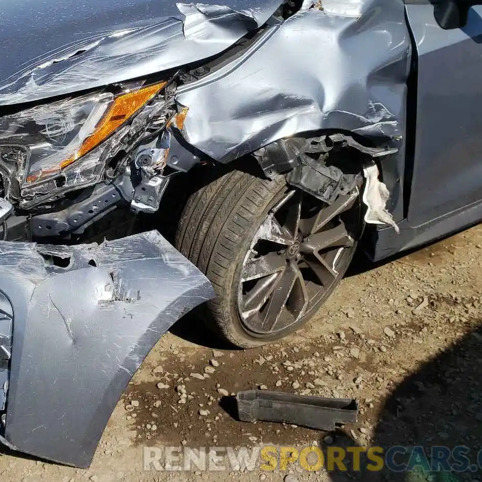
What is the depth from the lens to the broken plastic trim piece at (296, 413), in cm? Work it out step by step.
Edge pixels: (236, 405), (357, 416)
True span parallel to the image plane ≈ 39.3 cm
Apparent span = √((357 − 236)² + (416 − 405)²) = 121 px
Focal length ≈ 670 px
Distance = focal length × true span ÷ apparent span = 670 × 39.3 ÷ 121 = 217.6 cm
